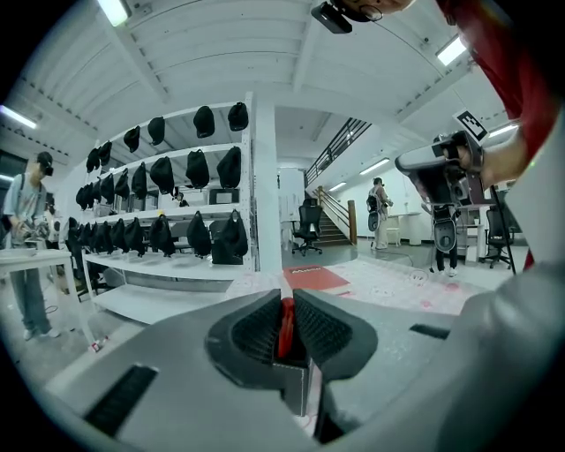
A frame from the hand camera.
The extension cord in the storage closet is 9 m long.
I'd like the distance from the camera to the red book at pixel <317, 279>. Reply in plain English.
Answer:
The red book at pixel <317, 279> sits about 1.5 feet away.
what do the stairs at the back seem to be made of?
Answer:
Wood, by the look of it
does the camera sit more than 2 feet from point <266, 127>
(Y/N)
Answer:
Y.
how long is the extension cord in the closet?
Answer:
The extension cord is 9 m long.
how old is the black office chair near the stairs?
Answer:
Can't tell from the photo
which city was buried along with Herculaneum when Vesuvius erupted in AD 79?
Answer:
Pompeii was buried in that eruption.
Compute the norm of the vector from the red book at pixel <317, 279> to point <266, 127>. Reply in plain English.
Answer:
5.3 feet
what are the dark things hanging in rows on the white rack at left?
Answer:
They look like black bags or backpacks hung up in rows.
